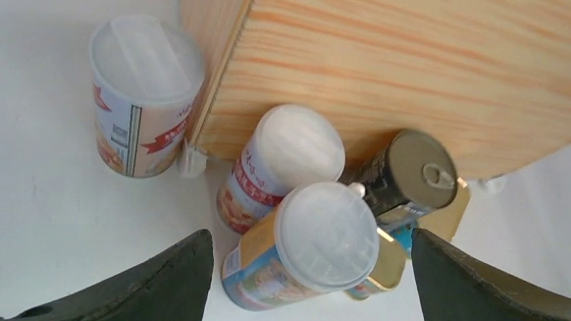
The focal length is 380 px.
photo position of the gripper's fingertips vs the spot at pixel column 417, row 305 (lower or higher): Higher.
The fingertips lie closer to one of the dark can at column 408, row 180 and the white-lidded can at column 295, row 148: the white-lidded can.
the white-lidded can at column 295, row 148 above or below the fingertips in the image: Above.
